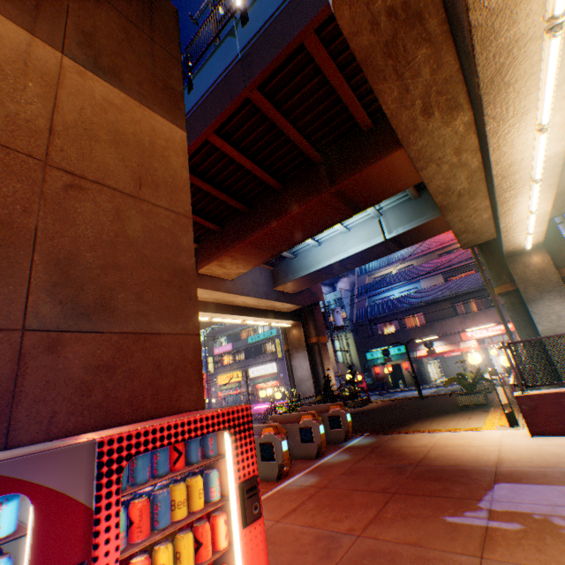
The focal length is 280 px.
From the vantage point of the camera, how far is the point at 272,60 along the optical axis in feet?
21.6

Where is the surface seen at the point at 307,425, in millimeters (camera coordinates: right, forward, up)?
(749, 8406, -4269)

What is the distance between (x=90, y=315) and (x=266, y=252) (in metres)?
10.3

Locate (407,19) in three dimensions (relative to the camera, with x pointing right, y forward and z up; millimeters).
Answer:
(2085, 4715, 4383)

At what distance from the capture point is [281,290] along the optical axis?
1781 cm

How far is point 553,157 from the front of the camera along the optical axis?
6.93 meters

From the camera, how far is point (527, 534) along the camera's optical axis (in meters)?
3.34

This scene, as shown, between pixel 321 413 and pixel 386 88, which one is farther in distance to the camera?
pixel 321 413

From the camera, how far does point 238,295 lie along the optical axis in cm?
1475

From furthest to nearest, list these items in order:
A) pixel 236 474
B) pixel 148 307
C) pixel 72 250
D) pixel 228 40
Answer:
pixel 228 40 > pixel 148 307 > pixel 72 250 > pixel 236 474

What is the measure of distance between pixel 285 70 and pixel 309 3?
1300 mm

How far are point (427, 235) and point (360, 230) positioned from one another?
315 cm

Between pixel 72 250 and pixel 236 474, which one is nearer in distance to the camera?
pixel 236 474

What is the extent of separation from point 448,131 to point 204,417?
755 cm

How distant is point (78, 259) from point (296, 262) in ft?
47.0

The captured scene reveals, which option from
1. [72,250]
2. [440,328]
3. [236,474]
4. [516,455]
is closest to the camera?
[236,474]

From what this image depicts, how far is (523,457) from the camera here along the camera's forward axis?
557 cm

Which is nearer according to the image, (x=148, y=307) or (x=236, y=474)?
(x=236, y=474)

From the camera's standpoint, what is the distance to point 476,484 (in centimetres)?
482

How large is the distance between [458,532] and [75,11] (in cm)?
796

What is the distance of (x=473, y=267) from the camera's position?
91.7 ft

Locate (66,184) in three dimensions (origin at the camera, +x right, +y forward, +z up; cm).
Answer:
(-199, 261, 90)

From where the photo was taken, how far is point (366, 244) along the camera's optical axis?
45.6 ft
